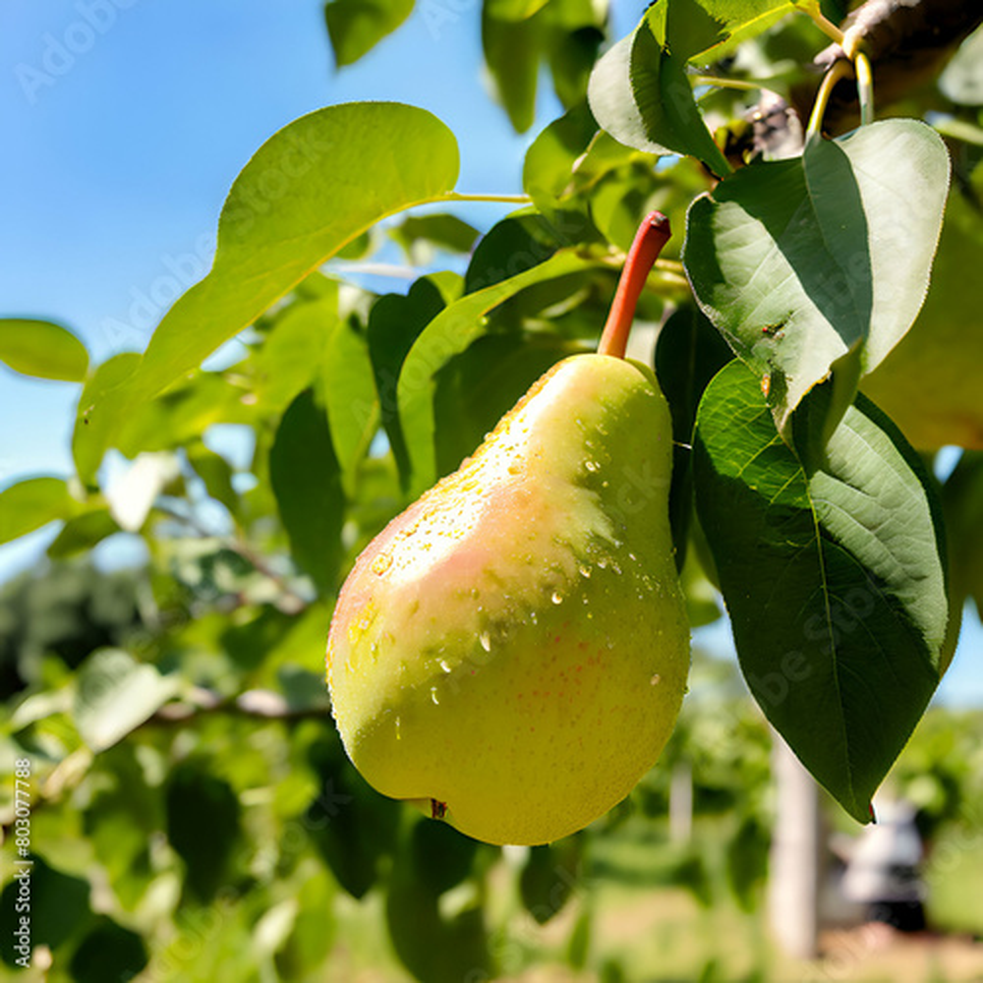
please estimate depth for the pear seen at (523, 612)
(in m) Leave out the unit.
0.26
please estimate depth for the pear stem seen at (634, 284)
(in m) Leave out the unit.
0.31
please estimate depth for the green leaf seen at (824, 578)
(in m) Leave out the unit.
0.28
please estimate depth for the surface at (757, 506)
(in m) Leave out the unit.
0.28
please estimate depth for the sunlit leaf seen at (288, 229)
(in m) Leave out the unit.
0.31
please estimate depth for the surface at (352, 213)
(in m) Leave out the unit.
0.32
